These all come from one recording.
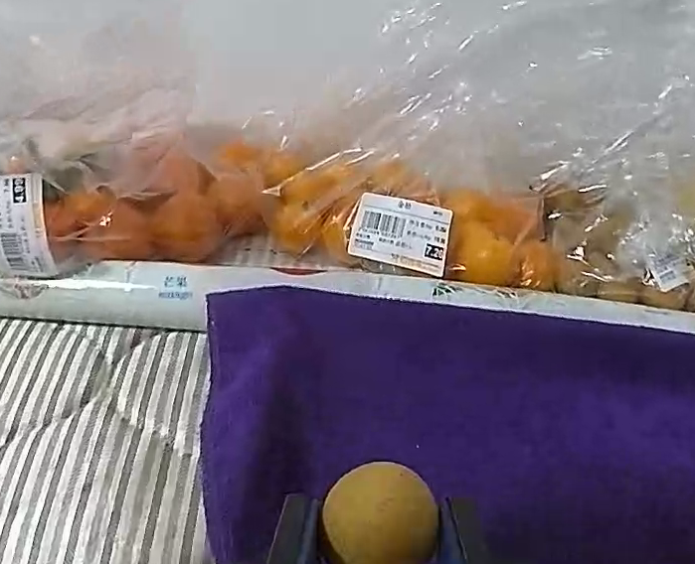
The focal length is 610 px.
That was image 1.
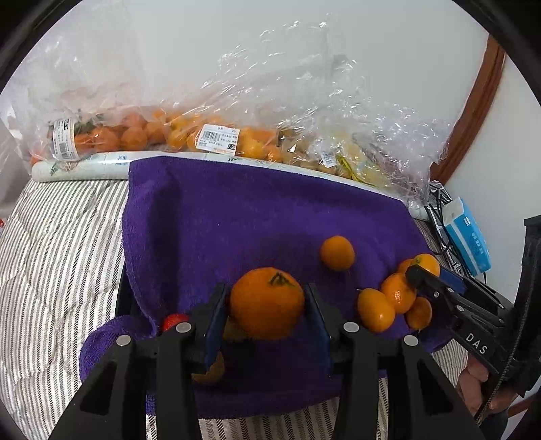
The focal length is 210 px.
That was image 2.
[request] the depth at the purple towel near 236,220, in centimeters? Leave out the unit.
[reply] 19.9
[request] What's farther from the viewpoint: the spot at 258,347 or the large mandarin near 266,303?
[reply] spot at 258,347
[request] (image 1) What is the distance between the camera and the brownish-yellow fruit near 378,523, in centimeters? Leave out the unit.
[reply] 10.7
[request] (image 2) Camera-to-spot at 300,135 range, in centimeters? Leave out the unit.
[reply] 27.8
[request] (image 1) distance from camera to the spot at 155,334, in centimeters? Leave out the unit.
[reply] 30.6
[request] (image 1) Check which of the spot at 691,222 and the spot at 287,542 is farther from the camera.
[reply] spot at 691,222
